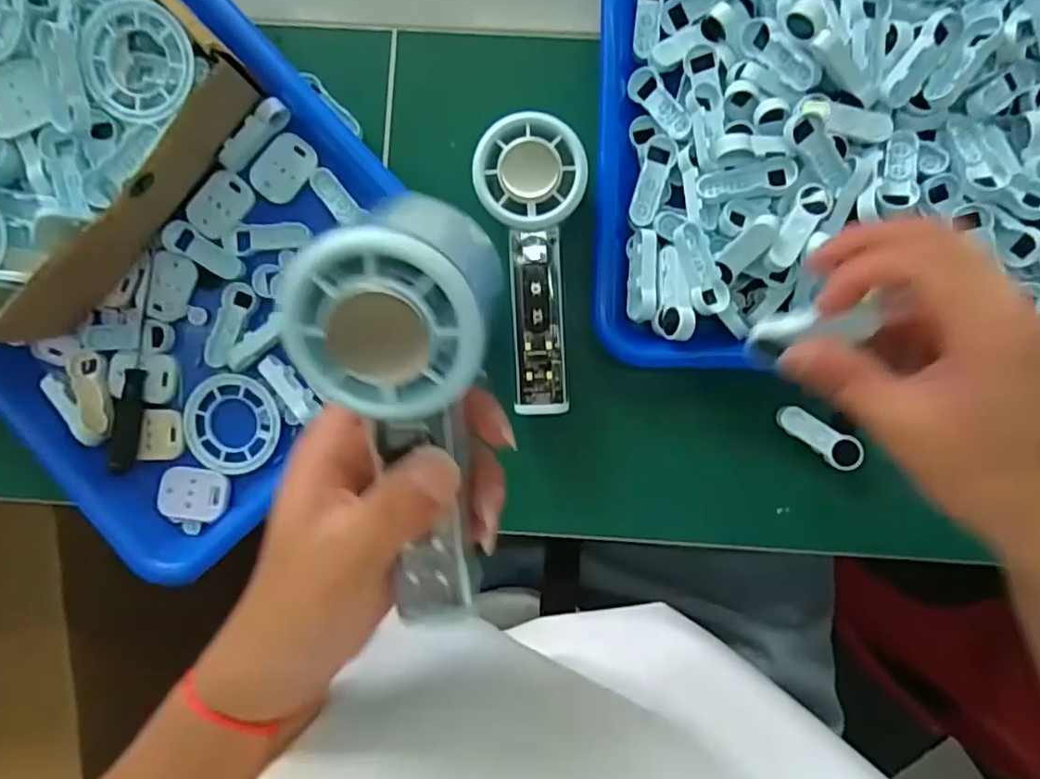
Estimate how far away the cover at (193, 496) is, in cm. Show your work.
Opposite edges: (156, 500), (229, 500)
Actual size: about 4.3 cm
Size in the image = 229 - 156 = 73 px
Focal length: about 630 px
Distance from the camera = focal length * actual size / size in the image = 630 * 4.3 / 73 = 37.1 cm
